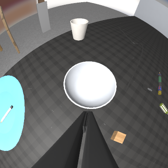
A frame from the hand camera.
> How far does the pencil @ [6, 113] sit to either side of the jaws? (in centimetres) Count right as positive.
-26.7
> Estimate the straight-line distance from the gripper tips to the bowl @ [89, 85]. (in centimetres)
14.1
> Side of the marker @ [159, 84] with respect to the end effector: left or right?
right
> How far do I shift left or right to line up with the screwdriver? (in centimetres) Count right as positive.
26.3
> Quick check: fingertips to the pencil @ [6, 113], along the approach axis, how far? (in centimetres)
3.0
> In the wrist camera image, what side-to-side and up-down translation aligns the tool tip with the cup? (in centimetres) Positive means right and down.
-5.5, -22.7
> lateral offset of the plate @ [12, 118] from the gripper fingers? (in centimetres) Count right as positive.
-24.0
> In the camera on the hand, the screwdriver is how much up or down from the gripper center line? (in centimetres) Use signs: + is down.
7.0
